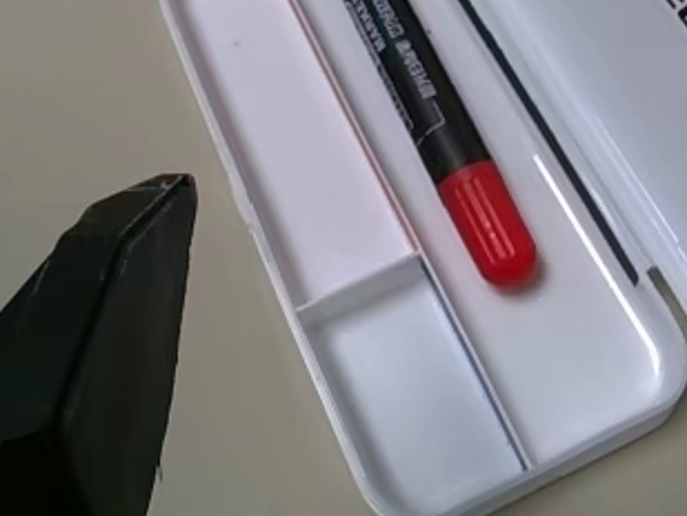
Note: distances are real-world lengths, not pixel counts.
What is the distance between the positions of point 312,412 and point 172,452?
0.037 meters

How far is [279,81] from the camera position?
260mm

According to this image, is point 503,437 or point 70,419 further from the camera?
point 503,437

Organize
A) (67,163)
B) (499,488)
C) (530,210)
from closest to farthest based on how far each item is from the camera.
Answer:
(499,488), (530,210), (67,163)

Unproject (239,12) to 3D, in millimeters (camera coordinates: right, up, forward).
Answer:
(-33, 77, 271)

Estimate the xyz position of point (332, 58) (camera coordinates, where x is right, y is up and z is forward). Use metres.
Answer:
(-0.003, 0.060, 0.261)

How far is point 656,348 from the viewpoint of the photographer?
8.63 inches

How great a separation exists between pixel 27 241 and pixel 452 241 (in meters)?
0.121

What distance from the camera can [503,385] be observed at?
222 millimetres

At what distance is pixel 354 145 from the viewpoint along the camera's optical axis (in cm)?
25.0

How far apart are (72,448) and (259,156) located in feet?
0.583

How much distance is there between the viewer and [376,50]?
251mm

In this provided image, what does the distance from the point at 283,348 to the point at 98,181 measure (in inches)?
3.01

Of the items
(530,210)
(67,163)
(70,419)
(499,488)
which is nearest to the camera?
(70,419)

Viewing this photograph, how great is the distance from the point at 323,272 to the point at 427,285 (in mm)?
28

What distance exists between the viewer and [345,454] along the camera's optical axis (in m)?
0.219

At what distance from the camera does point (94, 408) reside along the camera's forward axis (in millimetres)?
87

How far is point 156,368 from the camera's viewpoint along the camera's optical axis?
107 millimetres

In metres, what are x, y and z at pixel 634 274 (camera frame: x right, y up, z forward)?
(0.074, -0.004, 0.222)

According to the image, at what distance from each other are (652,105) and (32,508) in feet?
0.593

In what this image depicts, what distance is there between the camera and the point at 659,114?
214 millimetres

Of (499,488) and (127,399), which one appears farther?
(499,488)
